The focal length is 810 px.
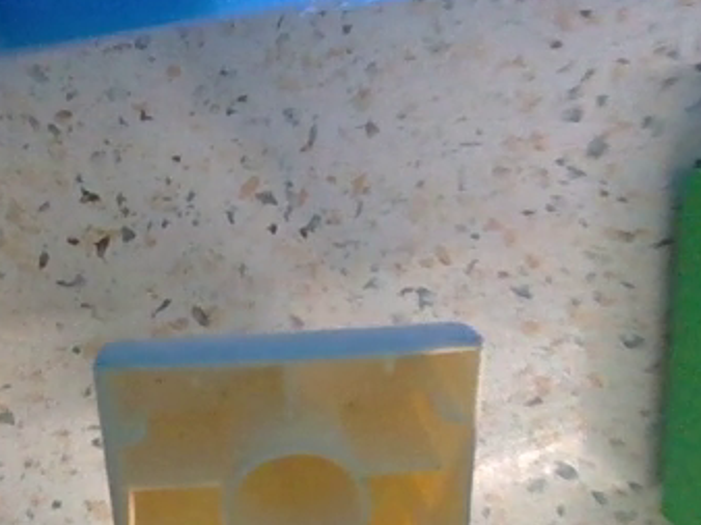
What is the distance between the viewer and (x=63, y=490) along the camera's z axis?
0.128 metres

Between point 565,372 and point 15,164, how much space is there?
97mm

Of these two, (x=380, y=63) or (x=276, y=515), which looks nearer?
(x=276, y=515)

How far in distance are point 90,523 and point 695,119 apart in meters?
0.120

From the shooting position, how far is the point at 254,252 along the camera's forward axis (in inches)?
4.95

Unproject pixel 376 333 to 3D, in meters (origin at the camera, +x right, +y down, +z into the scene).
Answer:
(0.003, 0.007, 0.083)

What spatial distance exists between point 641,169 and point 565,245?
1.7cm

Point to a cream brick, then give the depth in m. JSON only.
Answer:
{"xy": [291, 476], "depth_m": 0.080}

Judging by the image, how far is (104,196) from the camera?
11.8 cm

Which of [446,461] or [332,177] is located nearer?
[446,461]

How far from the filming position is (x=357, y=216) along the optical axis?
0.128 metres

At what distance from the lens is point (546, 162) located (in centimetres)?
13.4

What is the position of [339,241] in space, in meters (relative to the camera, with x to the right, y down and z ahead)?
(-0.002, -0.003, 0.129)

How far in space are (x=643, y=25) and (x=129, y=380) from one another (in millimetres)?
99

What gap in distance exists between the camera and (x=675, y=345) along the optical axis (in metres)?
0.141

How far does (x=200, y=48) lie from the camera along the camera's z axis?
117 mm

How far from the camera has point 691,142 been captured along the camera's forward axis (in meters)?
0.139
